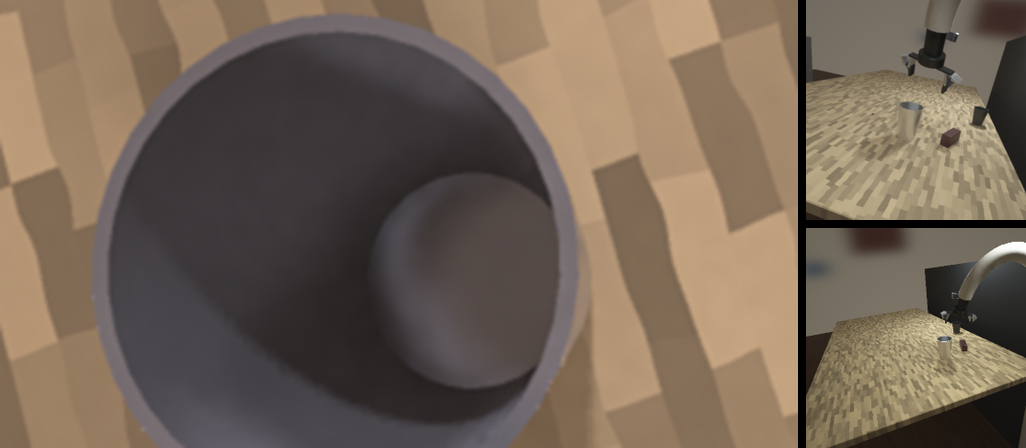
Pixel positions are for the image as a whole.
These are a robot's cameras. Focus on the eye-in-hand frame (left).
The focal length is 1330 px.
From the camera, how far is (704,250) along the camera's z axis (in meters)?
0.315

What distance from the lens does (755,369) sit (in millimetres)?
310

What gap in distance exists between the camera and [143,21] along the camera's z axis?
1.177 feet

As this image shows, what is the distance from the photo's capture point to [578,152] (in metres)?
0.325

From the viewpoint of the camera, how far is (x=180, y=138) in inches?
9.38

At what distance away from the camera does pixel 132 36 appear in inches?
14.14

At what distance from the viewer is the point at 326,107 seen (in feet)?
0.860

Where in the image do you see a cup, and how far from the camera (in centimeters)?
(336, 270), 31.6 centimeters
